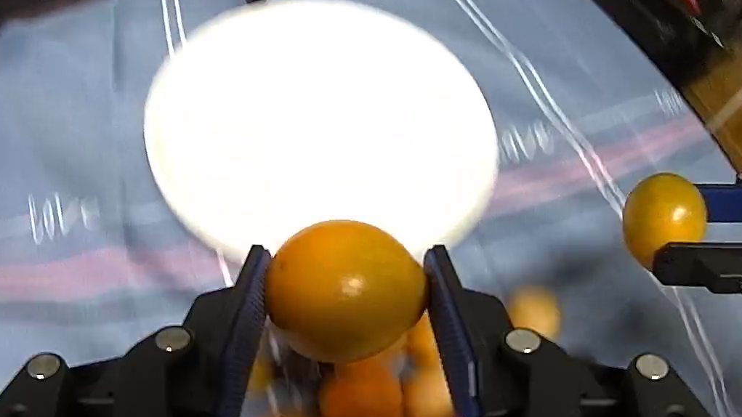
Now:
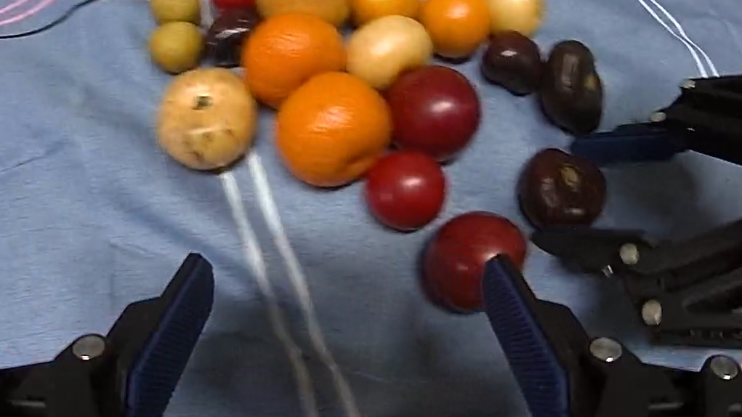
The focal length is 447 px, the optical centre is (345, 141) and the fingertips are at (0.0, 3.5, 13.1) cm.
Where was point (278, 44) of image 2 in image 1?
[349, 399]
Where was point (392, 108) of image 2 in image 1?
out of view
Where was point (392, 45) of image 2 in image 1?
[442, 396]
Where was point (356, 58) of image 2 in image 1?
[413, 401]
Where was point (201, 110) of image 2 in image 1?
out of view
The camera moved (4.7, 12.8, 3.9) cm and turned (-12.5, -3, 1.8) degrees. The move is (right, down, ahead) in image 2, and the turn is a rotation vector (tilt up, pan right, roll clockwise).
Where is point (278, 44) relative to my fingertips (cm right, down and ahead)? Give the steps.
In image 1: (349, 399)
Lens distortion: too large to triangulate
Estimated depth ~ 18.2 cm
Right of the camera = (x - centre x) * depth / focal length = (278 - 345) * 18.2 / 447 = -2.7 cm
Down from the camera = (y - centre y) * depth / focal length = (44 - 141) * 18.2 / 447 = -3.9 cm
Offset = (right, down, depth) - fingertips = (-2.7, -3.9, 18.2) - (0.0, 3.5, 13.1) = (-2.7, -7.4, 5.1) cm
Is that point where the fingertips would close? no
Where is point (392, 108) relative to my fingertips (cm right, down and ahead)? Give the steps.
In image 1: out of view, so can't triangulate
Estimated depth ~ 18.5 cm
Right of the camera = (x - centre x) * depth / focal length = (392 - 345) * 18.5 / 447 = 1.9 cm
Down from the camera = (y - centre y) * depth / focal length = (108 - 141) * 18.5 / 447 = -1.4 cm
Offset = (right, down, depth) - fingertips = (1.9, -1.4, 18.5) - (0.0, 3.5, 13.1) = (1.9, -4.9, 5.4) cm
Is that point where the fingertips would close? no
